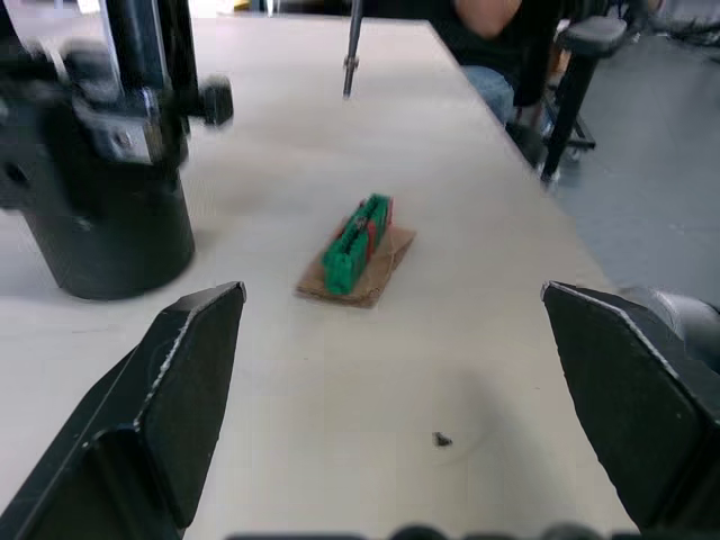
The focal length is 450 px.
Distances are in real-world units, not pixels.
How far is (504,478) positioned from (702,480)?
5.0cm

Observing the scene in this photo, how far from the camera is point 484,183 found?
22.3cm

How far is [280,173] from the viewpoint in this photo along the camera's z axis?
218mm

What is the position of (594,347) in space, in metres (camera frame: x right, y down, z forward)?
(0.043, 0.015, 0.081)

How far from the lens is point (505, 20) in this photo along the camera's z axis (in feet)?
2.727

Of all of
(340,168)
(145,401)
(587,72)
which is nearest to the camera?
(145,401)

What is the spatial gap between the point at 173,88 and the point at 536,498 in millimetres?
132

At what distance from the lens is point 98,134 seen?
0.353 feet

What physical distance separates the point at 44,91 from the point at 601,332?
131mm

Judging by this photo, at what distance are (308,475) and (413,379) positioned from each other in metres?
0.039

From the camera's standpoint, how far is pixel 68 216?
0.116m

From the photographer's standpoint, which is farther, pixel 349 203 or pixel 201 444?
pixel 349 203

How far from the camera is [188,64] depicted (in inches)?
4.59

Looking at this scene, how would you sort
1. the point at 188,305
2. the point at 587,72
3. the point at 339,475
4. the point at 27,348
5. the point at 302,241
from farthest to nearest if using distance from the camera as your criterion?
the point at 587,72 → the point at 302,241 → the point at 27,348 → the point at 339,475 → the point at 188,305

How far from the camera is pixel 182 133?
128 millimetres

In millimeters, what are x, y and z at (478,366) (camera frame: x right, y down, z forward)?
(34, 29, 130)

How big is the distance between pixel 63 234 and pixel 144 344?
75 mm

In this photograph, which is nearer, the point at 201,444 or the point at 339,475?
the point at 201,444

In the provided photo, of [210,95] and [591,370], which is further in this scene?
[210,95]

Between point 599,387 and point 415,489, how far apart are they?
1.84 inches

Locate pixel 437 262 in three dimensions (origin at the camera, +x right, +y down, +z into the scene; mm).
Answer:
(29, -2, 169)

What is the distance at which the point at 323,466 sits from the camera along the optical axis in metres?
0.103

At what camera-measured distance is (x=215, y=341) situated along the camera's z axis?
0.083 m
